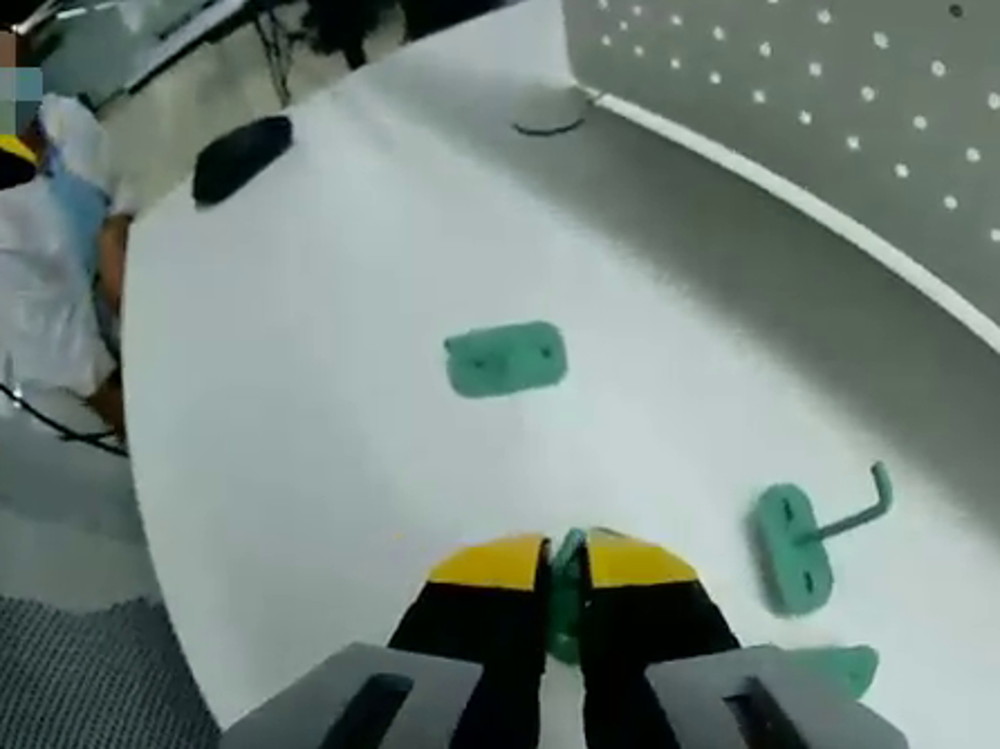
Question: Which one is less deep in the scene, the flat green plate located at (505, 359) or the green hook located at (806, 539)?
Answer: green hook

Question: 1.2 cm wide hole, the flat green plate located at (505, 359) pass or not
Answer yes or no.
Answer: No

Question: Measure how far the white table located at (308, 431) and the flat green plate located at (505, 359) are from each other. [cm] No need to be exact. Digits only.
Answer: 9

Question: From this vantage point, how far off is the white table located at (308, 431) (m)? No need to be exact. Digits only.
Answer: 0.17

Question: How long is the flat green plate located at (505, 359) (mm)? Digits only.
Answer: 46

